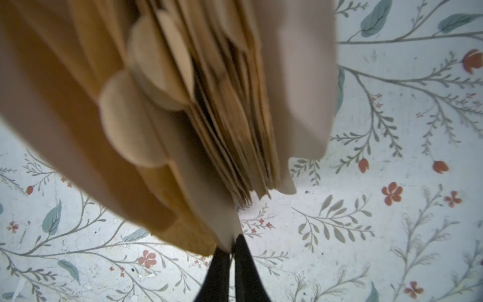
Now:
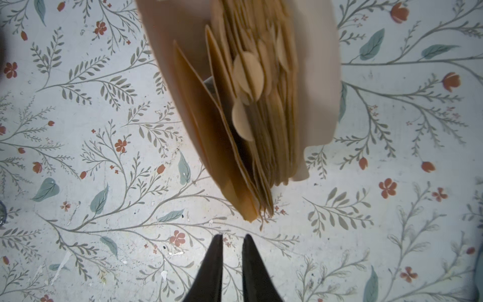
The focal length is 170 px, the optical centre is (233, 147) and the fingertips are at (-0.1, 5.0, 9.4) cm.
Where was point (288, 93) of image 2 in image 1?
[252, 87]
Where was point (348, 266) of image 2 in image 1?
[345, 283]
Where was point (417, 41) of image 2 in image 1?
[433, 10]
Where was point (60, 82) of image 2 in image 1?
out of view
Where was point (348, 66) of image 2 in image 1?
[346, 45]
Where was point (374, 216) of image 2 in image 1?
[376, 226]
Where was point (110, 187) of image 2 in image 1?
[63, 203]
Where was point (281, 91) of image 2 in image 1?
[240, 83]
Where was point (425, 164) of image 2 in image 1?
[437, 163]
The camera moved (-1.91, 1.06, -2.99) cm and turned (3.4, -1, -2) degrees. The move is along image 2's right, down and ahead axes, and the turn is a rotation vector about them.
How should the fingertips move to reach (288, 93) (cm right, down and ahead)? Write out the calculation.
In image 1: (252, 87)
Lens distortion: small
Corrected for the turn = (252, 87) rotated by (-3.4, 1, 2) degrees = (257, 99)
Disparity in x = 257 − 288 = -31 px
Pixels from centre = 257 − 233 = 24 px
Depth = (focal length × move right − pixels from centre × move ahead) ÷ disparity = (170 × (-1.91) − 24 × (-2.99)) ÷ (-31) = (-324.7 − (-71.76)) ÷ (-31) = -252.94 ÷ (-31) = 8.2 cm
Right of the camera ≈ 2.7 cm
Down from the camera ≈ -2.4 cm
From the fingertips = (right, down, depth) − fingertips = (2.7, -2.4, 8.2) − (-0.1, 5.0, 9.4) = (2.8, -7.4, -1.2) cm
Between the fingers? no
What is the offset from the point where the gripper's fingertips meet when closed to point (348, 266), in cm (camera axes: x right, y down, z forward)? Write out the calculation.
In image 1: (345, 283)
Lens distortion: small
Corrected for the turn = (345, 283) rotated by (-3.4, 1, 2) degrees = (350, 306)
Disparity in y = 306 − 266 = 40 px
Pixels from centre = 306 − 147 = 159 px
Depth = (focal length × move down − pixels from centre × move ahead) ÷ disparity = (170 × 1.06 − 159 × (-2.99)) ÷ 40 = (180.2 − (-475.41)) ÷ 40 = 655.61 ÷ 40 = 16.4 cm
Right of the camera ≈ 11.3 cm
Down from the camera ≈ 10.8 cm
From the fingertips = (right, down, depth) − fingertips = (11.3, 10.8, 16.4) − (-0.1, 5.0, 9.4) = (11.4, 5.8, 7.0) cm
Between the fingers? no
